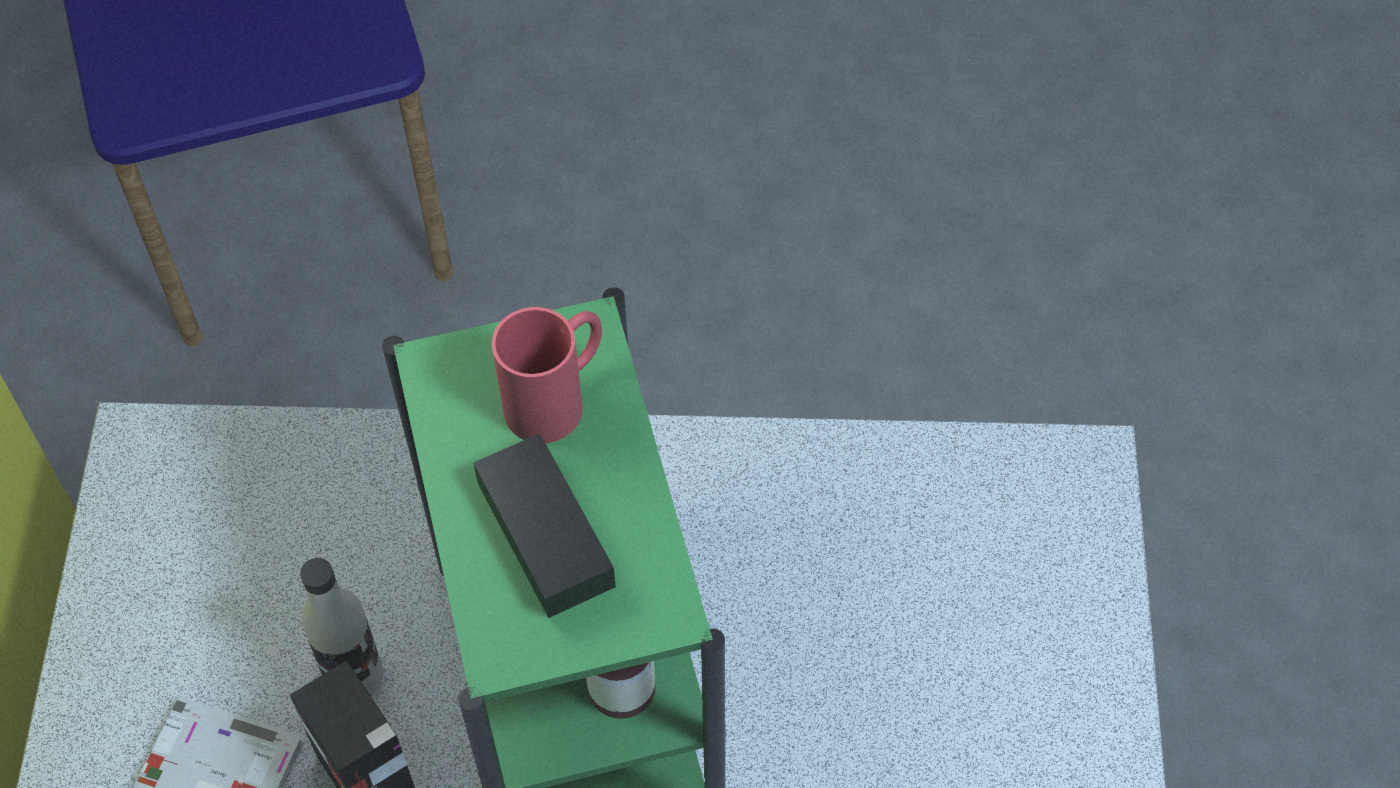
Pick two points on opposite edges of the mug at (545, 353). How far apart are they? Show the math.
Physical size ≈ 10.6 cm
Edge pixels: (539, 432), (549, 309)
Size in pixels = √((549 - 539)² + (432 - 309)²) = 123 px
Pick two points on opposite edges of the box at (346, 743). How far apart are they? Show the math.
Physical size ≈ 7.2 cm
Edge pixels: (319, 760), (386, 720)
Size in pixels = √((386 - 319)² + (760 - 720)²) = 78 px
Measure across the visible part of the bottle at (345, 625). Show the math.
Physical size ≈ 5.8 cm
Edge pixels: (307, 638), (366, 618)
Size in pixels = √((366 - 307)² + (638 - 618)²) = 62 px
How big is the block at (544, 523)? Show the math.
Physical size ≈ 14.8 cm
Edge pixels: (505, 448), (585, 600)
Size in pixels = √((585 - 505)² + (600 - 448)²) = 172 px
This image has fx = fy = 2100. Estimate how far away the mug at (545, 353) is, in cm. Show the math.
Distance from the camera = focal length × physical size / size in pixels = 2100 × 10.6 / 123 = 181.0 cm
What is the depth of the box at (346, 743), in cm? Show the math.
Distance from the camera = focal length × physical size / size in pixels = 2100 × 7.2 / 78 = 193.8 cm
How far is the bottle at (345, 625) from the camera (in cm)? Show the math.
Distance from the camera = focal length × physical size / size in pixels = 2100 × 5.8 / 62 = 196.5 cm
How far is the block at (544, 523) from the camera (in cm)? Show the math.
Distance from the camera = focal length × physical size / size in pixels = 2100 × 14.8 / 172 = 180.7 cm
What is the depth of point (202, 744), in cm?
209.4
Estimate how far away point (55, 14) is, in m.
3.43
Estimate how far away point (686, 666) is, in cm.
190.7
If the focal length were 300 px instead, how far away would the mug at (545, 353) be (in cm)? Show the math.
Distance from the camera = focal length × physical size / size in pixels = 300 × 10.6 / 123 = 25.9 cm
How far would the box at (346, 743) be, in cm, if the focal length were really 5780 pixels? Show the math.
Distance from the camera = focal length × physical size / size in pixels = 5780 × 7.2 / 78 = 533.5 cm
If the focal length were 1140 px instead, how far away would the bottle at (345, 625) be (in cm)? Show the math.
Distance from the camera = focal length × physical size / size in pixels = 1140 × 5.8 / 62 = 106.6 cm
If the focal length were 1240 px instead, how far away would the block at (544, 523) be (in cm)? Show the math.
Distance from the camera = focal length × physical size / size in pixels = 1240 × 14.8 / 172 = 106.7 cm
